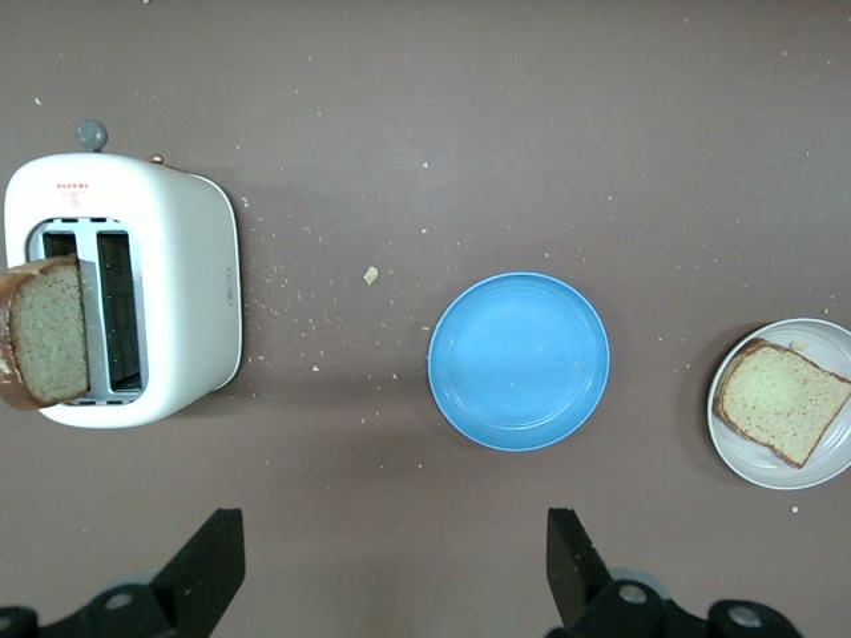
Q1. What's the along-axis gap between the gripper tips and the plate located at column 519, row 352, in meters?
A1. 0.41 m or so.

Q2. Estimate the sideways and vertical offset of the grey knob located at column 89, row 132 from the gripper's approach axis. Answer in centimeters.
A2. It's 26 cm to the left and 19 cm up.

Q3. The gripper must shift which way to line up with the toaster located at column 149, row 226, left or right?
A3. Left, as far as I can tell.

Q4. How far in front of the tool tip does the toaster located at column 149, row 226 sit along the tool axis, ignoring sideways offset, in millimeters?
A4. I'd say 246 mm.

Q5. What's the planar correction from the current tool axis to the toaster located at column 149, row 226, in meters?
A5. The in-plane displacement from the gripper axis to the toaster located at column 149, row 226 amounts to 0.21 m to the left and 0.12 m up.

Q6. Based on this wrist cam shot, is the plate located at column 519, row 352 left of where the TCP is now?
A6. no

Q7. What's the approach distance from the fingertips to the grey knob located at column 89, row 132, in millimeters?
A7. Approx. 260 mm.

